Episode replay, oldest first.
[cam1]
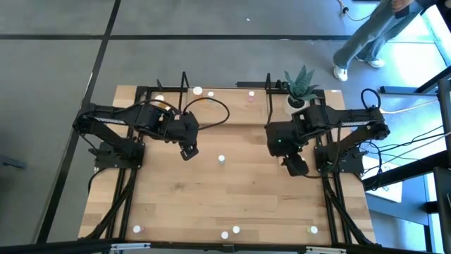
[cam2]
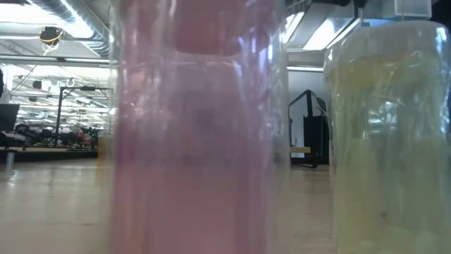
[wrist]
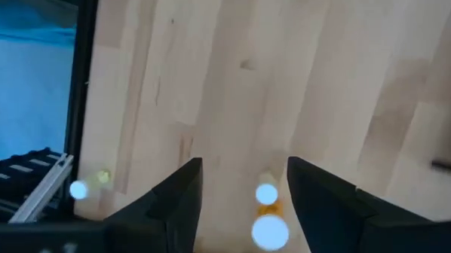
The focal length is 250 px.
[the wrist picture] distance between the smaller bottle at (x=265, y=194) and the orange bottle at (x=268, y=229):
1.7 inches
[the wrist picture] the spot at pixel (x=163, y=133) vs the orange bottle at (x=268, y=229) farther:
the spot at pixel (x=163, y=133)
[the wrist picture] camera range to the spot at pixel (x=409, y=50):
12.1 inches
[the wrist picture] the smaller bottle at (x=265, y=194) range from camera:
11.9 inches
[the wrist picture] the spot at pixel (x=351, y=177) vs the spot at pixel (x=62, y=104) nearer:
the spot at pixel (x=351, y=177)
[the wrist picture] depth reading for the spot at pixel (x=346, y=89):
12.8 inches
